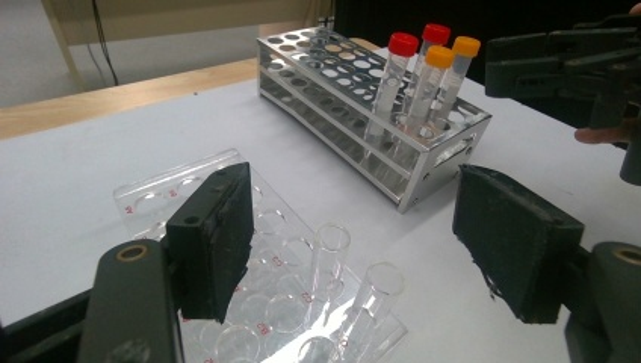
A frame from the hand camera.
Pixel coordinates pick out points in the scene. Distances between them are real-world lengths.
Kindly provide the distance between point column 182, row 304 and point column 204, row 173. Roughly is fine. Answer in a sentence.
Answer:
The Euclidean distance from point column 182, row 304 to point column 204, row 173 measures 14 centimeters.
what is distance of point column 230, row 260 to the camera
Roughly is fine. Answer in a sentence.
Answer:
The depth of point column 230, row 260 is 8 centimeters.
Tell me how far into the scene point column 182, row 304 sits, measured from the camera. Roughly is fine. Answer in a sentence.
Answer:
Looking through the camera, point column 182, row 304 is about 7 centimeters away.
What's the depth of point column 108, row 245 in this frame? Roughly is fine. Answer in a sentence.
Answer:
Point column 108, row 245 is at a depth of 24 centimeters.
